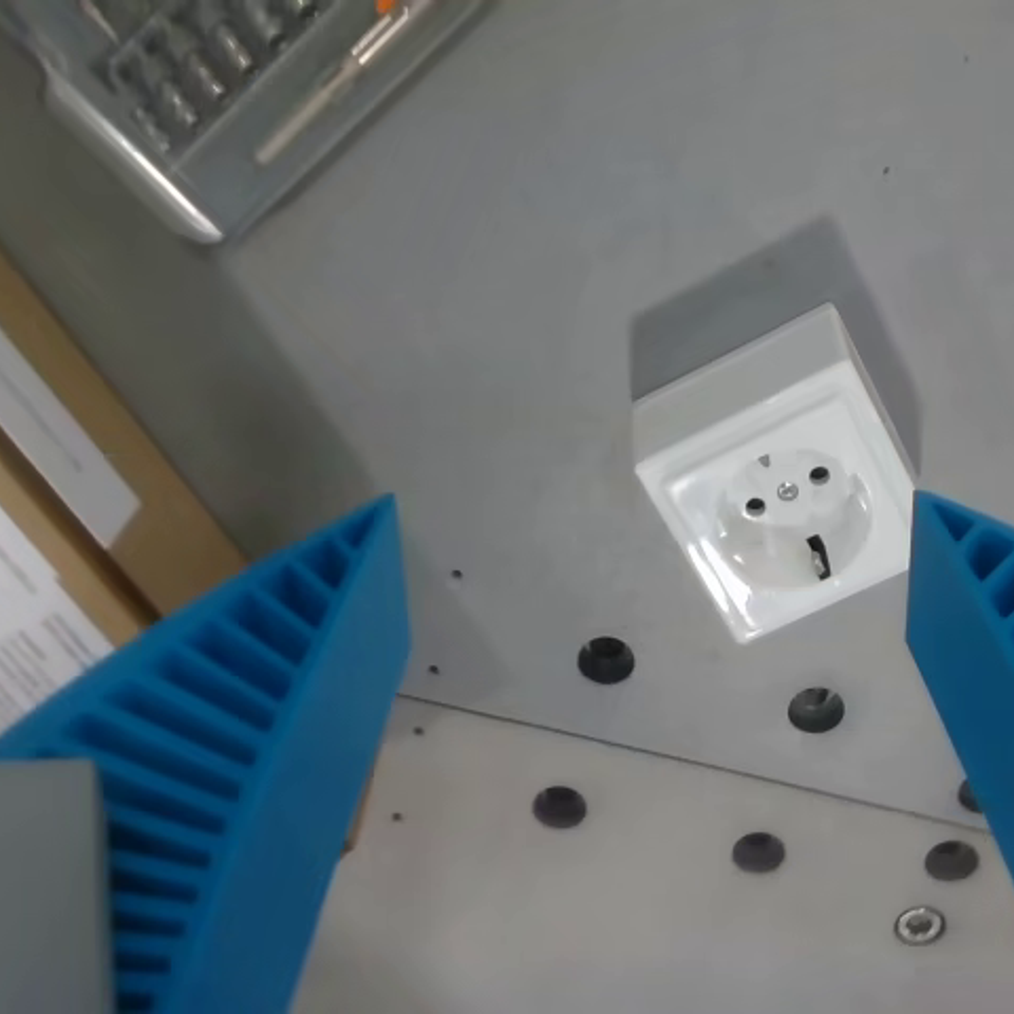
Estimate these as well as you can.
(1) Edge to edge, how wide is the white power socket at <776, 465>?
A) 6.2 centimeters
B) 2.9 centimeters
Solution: A
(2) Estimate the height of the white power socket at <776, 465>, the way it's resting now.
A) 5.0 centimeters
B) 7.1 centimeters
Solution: A
